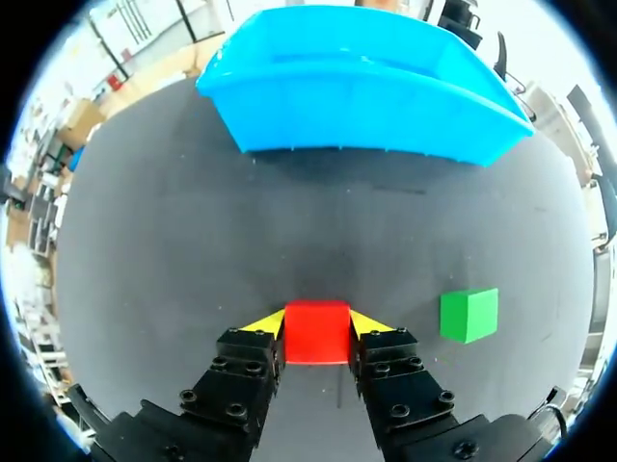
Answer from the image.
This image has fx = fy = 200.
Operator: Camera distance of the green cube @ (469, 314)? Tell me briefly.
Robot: Roughly 84 millimetres.
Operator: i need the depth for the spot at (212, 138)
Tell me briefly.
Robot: Looks like 140 millimetres.
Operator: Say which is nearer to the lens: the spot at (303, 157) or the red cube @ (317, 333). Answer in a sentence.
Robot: The red cube @ (317, 333) is nearer.
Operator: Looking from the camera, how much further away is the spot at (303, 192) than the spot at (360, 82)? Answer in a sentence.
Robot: The spot at (303, 192) is 52 millimetres farther back.
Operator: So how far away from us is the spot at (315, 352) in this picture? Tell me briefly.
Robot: Roughly 82 millimetres.
